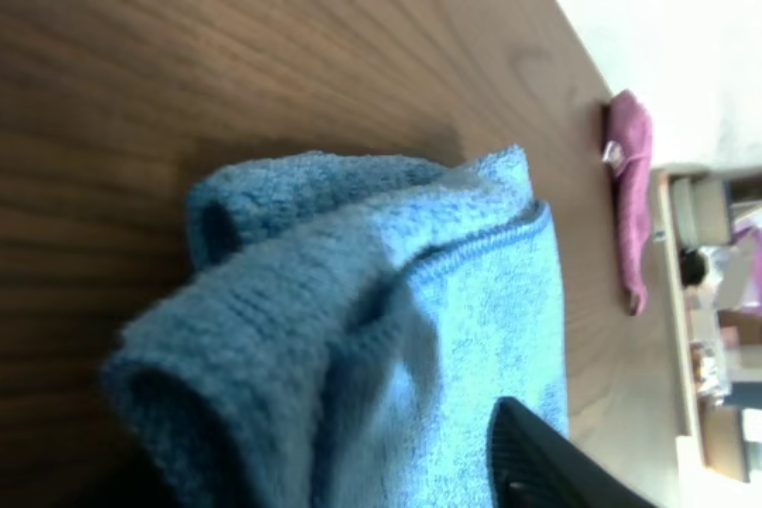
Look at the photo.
What lateral correction lines the TCP up with the ribbed blue cloth near 309,378? In m, please.
0.008 meters left

Camera distance of the ribbed blue cloth near 309,378? In m, please.
0.075 meters

